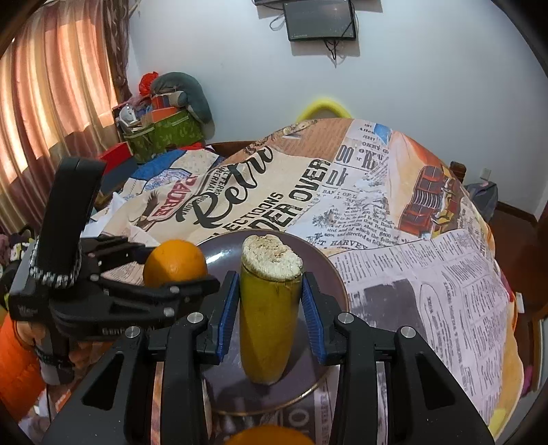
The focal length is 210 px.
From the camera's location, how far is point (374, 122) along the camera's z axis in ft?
3.61

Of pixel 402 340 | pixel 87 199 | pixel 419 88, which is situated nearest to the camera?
pixel 402 340

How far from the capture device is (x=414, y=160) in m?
0.38

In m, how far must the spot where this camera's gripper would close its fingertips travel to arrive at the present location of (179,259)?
0.09

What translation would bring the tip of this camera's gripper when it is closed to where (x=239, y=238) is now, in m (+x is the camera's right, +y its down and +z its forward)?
(-0.034, -0.023, 0.119)

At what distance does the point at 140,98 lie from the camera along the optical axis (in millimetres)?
1348

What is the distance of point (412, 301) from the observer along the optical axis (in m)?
0.17

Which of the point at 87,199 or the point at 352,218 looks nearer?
the point at 87,199

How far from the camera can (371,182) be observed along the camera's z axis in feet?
1.18

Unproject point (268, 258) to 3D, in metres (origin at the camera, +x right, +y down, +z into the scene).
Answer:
(0.000, 0.016, 0.106)

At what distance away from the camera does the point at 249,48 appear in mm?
1034

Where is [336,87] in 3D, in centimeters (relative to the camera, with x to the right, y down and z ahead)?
(42.3, -85.9, 105.3)

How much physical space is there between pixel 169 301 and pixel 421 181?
1.467ft

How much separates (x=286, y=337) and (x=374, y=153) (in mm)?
444

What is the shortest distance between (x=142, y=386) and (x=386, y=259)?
24.5cm

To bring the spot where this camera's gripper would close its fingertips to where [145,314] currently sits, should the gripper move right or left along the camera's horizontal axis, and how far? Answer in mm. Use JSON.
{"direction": "left", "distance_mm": 74}

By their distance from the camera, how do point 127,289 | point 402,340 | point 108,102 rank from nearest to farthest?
point 402,340, point 127,289, point 108,102

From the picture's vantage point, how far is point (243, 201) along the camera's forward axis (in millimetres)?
376

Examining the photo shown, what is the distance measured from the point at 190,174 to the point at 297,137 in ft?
1.85

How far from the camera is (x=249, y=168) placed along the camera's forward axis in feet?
1.41

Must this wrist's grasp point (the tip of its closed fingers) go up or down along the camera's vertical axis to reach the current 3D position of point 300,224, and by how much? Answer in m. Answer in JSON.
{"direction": "up", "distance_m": 0.040}

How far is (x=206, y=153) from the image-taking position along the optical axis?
92.9 cm

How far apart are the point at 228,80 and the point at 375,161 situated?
135.6 cm

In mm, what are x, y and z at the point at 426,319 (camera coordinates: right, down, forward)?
(156, 90, 149)

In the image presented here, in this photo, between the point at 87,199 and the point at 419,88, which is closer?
the point at 87,199

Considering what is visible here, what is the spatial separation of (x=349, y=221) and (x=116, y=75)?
2214mm

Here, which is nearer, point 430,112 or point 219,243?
point 219,243
